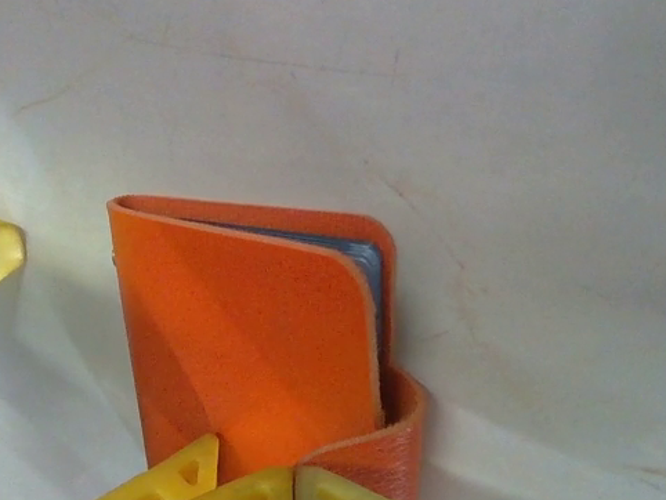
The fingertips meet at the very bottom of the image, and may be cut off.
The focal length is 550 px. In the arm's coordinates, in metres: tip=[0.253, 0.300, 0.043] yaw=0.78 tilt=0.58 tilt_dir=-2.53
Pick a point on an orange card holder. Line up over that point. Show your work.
Orange card holder: pixel (259, 333)
Where the gripper would land: (338, 446)
Gap right in the image ≈ -0.018 m
Gap up in the image ≈ 0.020 m
Image right, in the arm's axes = (cos(yaw), sin(yaw)) = (cos(0.78), sin(0.78)) = (0.711, 0.703)
Image up, in the arm's axes = (-sin(yaw), cos(yaw)) = (-0.703, 0.711)
Move = gap right × image right + gap up × image up = -0.018 × (0.711, 0.703) + 0.020 × (-0.703, 0.711) = (-0.027, 0.002) m
Target = tip + move = (0.253, 0.300) + (-0.027, 0.002) = (0.226, 0.302) m
Length of the move = √((-0.027)² + 0.002²) = 0.027 m
Already lined up (within 0.02 m)? 0.027 ≥ 0.02, so no
